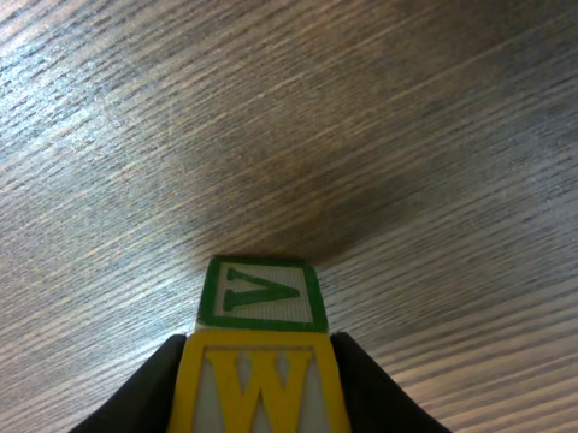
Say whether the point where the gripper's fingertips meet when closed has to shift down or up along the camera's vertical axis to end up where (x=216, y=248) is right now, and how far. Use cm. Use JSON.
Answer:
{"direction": "up", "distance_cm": 2.5}

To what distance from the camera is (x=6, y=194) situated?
0.314 feet

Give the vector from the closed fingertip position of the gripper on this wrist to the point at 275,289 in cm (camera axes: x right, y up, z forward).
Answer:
(0.4, 1.6, 0.4)

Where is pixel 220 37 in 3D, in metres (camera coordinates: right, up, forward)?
(-0.015, 0.040, 0.086)

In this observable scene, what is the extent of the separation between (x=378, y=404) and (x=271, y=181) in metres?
0.059

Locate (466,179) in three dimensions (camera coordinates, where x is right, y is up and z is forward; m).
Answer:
(0.047, 0.010, 0.108)

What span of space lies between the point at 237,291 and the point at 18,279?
65 millimetres

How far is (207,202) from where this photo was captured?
0.337 ft

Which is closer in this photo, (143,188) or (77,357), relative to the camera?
(143,188)

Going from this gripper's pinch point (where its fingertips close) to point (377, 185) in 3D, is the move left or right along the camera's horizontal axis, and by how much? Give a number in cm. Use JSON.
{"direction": "right", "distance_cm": 3.1}

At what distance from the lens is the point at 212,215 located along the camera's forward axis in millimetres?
104

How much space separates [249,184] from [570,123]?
0.274ft

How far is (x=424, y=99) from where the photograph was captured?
0.319 feet

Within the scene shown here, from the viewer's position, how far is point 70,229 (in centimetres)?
10.1

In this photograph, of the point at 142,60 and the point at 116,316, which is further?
the point at 116,316

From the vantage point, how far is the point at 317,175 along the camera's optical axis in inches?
4.04

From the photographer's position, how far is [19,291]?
0.353 feet

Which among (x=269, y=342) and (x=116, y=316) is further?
(x=116, y=316)

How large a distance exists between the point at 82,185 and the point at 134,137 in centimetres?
1.9

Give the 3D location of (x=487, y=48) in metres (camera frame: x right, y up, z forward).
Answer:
(0.046, 0.039, 0.094)

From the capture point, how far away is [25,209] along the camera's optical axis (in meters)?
0.098

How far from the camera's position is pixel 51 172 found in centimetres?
9.5

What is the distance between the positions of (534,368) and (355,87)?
0.389 ft

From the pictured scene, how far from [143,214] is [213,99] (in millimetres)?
36

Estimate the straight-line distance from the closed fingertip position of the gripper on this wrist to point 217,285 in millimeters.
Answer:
20
